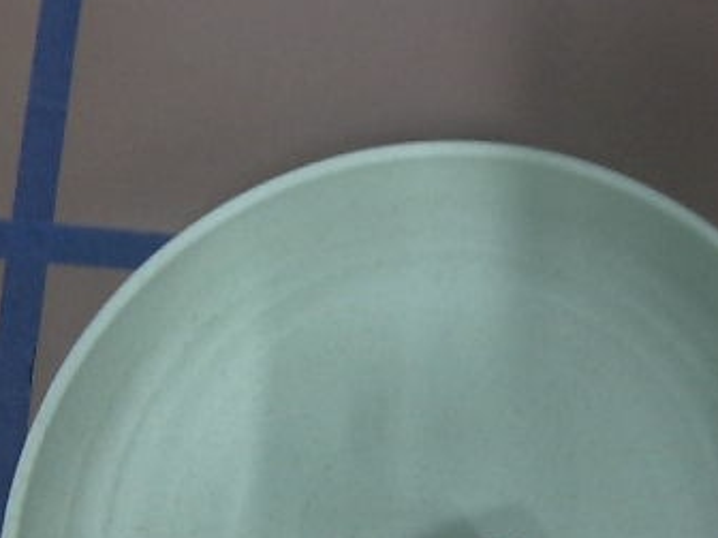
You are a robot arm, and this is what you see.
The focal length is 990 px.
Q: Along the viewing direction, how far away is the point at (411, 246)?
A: Approximately 9.5 inches
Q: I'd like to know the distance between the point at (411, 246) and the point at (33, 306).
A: Approximately 3.6 inches
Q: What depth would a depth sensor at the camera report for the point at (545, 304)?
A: Approximately 9.6 inches
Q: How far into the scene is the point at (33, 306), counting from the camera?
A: Approximately 9.7 inches
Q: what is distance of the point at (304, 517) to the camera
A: Approximately 9.4 inches
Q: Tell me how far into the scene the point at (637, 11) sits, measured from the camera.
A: Approximately 10.0 inches
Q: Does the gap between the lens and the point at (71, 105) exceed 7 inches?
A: Yes
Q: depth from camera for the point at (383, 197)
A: Approximately 9.1 inches
